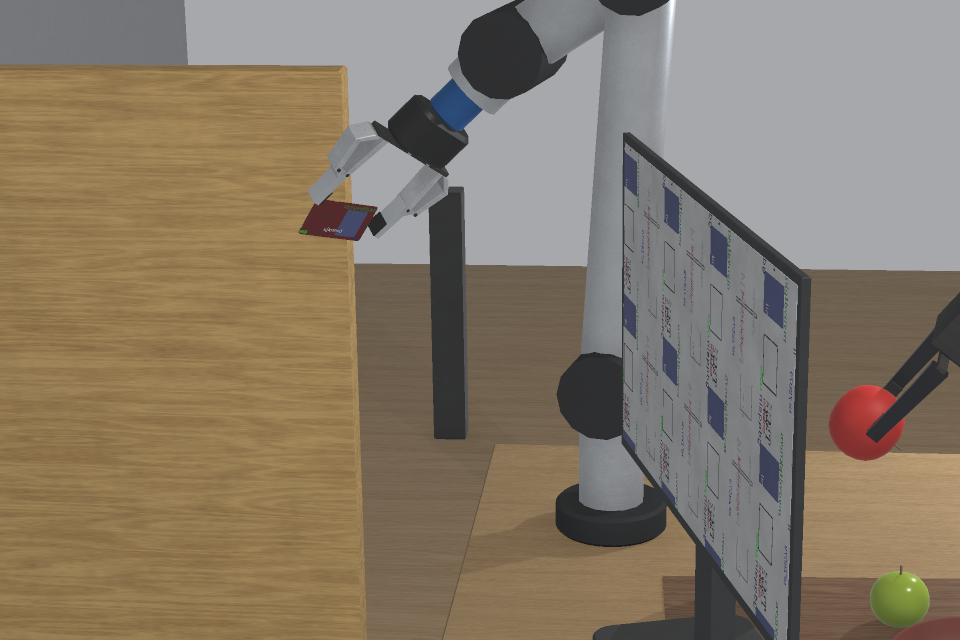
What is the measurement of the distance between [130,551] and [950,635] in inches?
54.70

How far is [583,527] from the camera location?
2406 mm

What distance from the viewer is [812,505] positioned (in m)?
2.515

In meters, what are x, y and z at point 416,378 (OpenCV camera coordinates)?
(-0.174, 0.160, 5.746)

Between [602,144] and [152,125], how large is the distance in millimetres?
827

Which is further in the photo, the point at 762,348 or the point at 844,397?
the point at 844,397

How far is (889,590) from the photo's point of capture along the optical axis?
2168mm

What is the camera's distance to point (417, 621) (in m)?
4.285

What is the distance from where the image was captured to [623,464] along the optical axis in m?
2.402

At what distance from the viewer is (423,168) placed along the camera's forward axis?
2.477m

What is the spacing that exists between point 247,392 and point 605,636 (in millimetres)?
971

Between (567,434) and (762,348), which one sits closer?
(762,348)

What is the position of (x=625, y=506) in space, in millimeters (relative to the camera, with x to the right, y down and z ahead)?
(168, 215, 2419)

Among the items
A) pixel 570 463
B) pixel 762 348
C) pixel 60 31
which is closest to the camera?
pixel 762 348

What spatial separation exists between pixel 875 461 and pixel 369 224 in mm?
711

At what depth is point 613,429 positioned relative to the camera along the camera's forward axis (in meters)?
2.368

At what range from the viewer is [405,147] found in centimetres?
239.0
